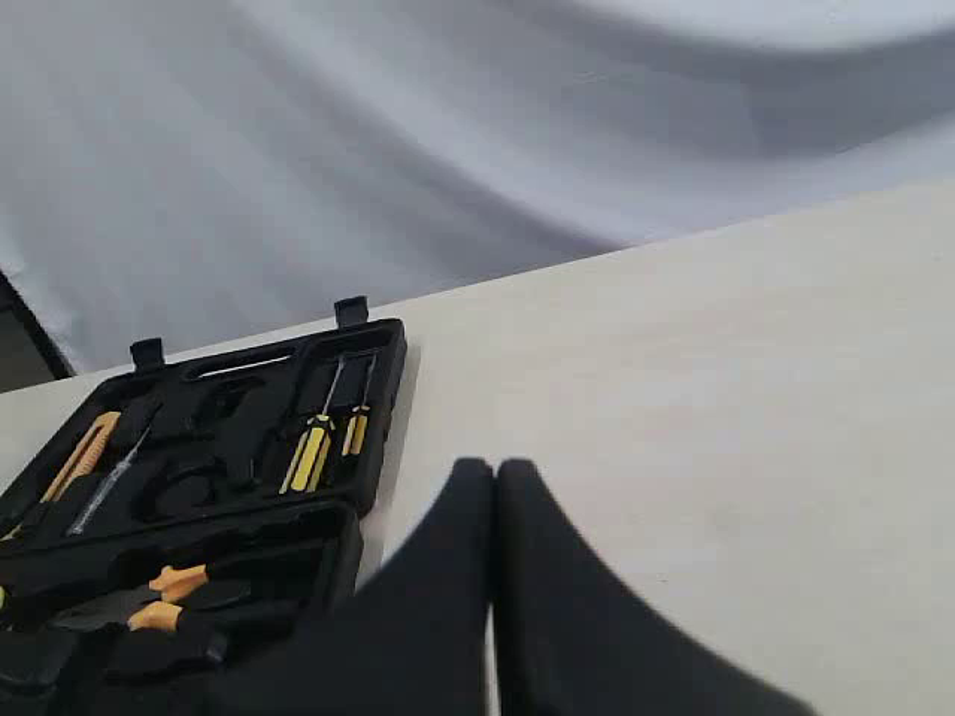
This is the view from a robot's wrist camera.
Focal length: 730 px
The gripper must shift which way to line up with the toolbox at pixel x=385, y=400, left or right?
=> left
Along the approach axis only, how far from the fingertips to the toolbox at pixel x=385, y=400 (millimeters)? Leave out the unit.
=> 369
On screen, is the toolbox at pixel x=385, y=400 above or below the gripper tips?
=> above
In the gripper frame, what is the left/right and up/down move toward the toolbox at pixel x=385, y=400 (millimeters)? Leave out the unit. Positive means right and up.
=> -61, -154
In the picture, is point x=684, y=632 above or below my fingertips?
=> below
